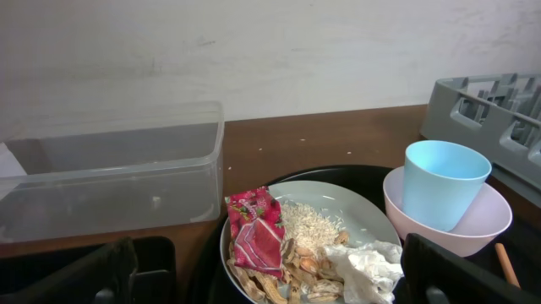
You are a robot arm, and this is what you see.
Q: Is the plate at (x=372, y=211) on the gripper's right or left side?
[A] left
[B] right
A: [B]
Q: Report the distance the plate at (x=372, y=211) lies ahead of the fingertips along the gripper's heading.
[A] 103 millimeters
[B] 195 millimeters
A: [B]
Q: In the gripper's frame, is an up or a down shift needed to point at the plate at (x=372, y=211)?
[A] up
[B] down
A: [B]
